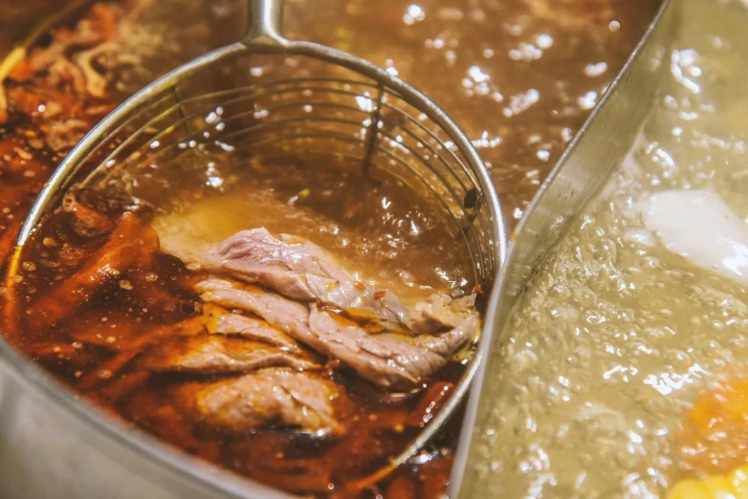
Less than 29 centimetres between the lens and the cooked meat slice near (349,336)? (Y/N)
Y.
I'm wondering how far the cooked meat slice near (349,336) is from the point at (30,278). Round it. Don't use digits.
Eight centimetres.
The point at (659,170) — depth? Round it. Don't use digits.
Twenty-four centimetres.
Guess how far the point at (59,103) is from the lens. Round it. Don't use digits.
Twenty-five centimetres.
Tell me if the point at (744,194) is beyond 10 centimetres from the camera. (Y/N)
Y.
